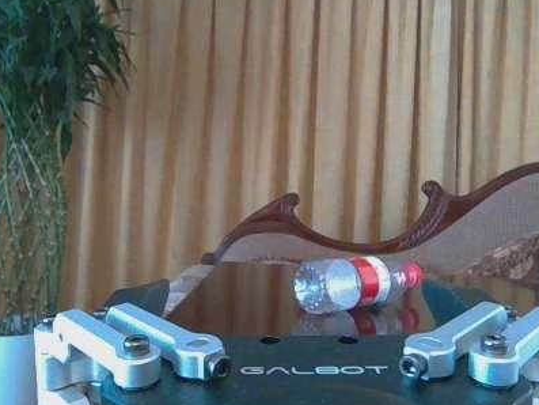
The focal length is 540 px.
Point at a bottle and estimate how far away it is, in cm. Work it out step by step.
Pixel: (357, 282)
Opposite edges: (355, 258), (361, 308)
Apparent span = √((361 − 355)² + (308 − 258)²) = 50 px
Physical span ≈ 6.2 cm
Distance from the camera = focal length × physical span / apparent span = 540 × 6.2 / 50 = 67.0 cm
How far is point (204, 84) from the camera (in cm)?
266.2
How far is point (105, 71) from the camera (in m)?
2.294
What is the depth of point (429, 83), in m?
2.565
